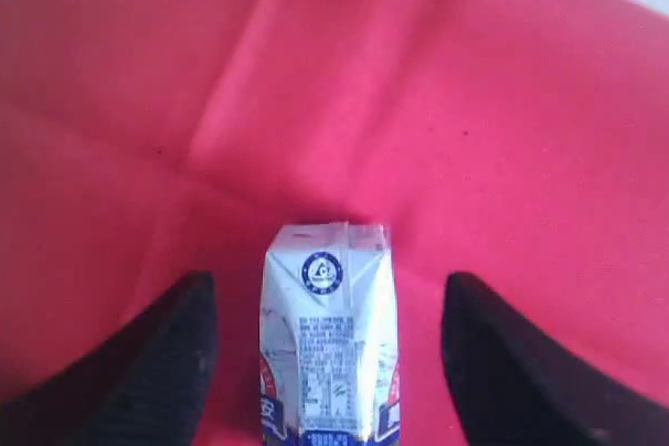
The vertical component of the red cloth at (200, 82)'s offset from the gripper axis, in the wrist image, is 25 millimetres up.
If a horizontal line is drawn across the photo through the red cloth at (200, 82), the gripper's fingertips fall below it.
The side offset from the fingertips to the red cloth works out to 52 millimetres to the left.
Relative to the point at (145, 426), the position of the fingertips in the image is higher.
